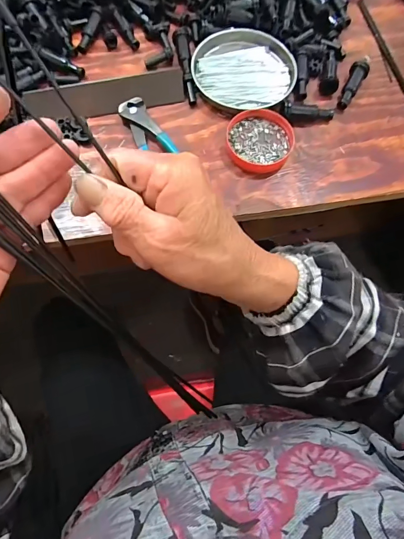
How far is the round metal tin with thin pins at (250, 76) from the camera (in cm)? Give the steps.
Endpoints: (190, 70), (297, 70)
Physical size ≈ 14.0 cm
Apparent size = 297 - 190 = 107 px
Focal length ≈ 350 px
Distance from the camera = focal length × physical size / apparent size = 350 × 14.0 / 107 = 45.8 cm
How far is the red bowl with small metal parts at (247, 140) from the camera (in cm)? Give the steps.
Endpoints: (226, 141), (294, 141)
Physical size ≈ 8.4 cm
Apparent size = 294 - 226 = 68 px
Distance from the camera = focal length × physical size / apparent size = 350 × 8.4 / 68 = 43.2 cm
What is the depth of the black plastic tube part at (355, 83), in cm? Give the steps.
Endpoints: (367, 58), (336, 106)
Physical size ≈ 7.7 cm
Apparent size = √((367 - 336)² + (106 - 58)²) = 57 px
Distance from the camera = focal length × physical size / apparent size = 350 × 7.7 / 57 = 47.3 cm
